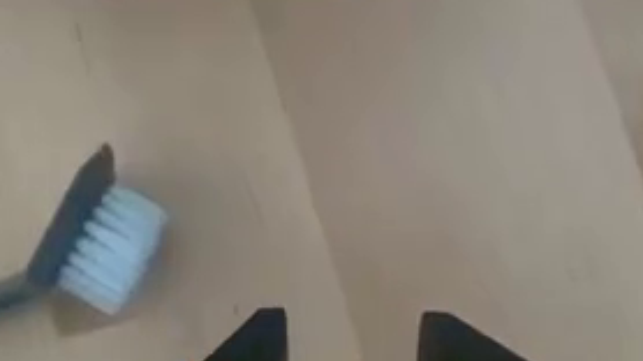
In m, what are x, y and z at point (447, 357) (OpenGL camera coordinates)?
(0.016, -0.023, -0.096)

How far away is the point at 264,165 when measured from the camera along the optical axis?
9.31 inches

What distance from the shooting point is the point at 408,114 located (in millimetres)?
231

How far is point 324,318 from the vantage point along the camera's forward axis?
0.749ft

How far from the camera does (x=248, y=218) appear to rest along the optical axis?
23.5 cm

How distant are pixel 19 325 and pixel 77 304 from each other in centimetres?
2.2

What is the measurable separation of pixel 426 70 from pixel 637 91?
60 mm

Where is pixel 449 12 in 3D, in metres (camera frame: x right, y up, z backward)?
(0.039, 0.051, -0.233)

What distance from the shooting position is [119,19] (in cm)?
24.9

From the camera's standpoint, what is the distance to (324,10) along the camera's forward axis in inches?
9.40

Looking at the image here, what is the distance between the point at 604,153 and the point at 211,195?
0.390 ft

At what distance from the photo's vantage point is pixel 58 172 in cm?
24.7

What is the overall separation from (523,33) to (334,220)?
0.079 m

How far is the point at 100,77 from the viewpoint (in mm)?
248

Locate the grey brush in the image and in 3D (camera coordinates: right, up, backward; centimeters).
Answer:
[91, 258], at (-6.6, -2.2, -20.9)
